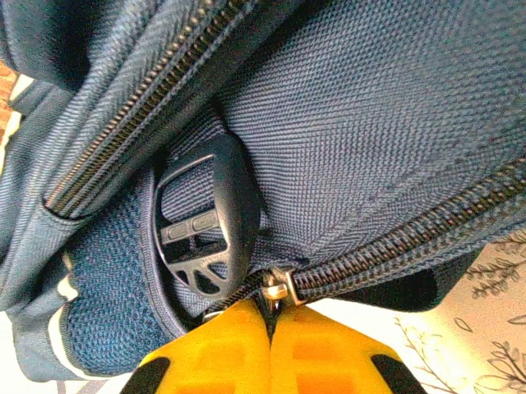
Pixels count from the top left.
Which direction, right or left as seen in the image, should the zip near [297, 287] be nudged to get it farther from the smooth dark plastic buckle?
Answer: right
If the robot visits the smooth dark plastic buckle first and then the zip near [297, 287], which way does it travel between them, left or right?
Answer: right
